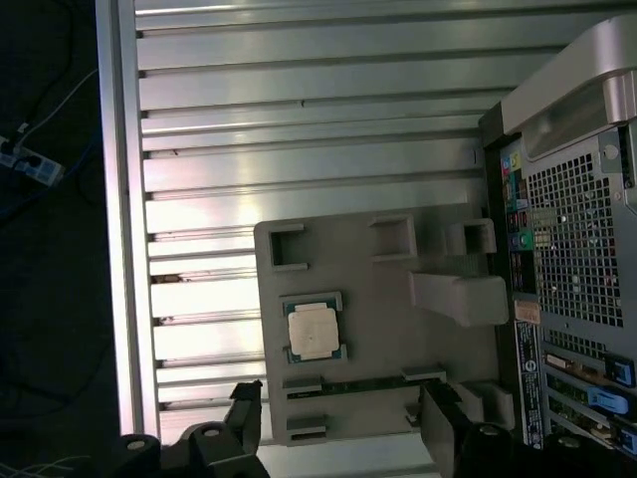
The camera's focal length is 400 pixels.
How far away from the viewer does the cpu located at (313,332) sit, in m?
0.351m.
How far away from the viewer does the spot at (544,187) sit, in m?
0.302m.
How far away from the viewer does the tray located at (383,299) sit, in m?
0.368m.
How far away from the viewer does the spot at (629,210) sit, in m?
0.223m.
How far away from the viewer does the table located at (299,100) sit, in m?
0.380m.
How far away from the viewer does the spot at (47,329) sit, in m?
1.168m.
